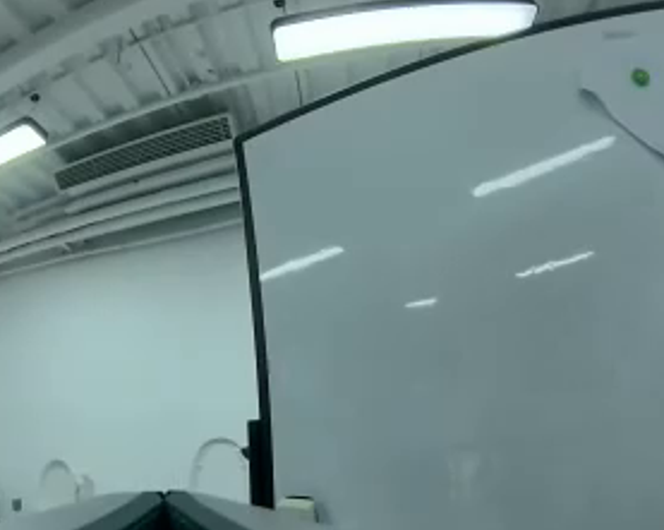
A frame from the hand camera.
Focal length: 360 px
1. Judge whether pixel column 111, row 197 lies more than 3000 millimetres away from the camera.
no
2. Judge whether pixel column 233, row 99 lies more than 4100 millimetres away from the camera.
no
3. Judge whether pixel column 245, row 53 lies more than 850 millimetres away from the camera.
yes
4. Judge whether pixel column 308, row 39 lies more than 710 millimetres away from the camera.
yes
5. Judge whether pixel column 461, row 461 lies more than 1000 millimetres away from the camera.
no
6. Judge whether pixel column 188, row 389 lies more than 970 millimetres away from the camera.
yes
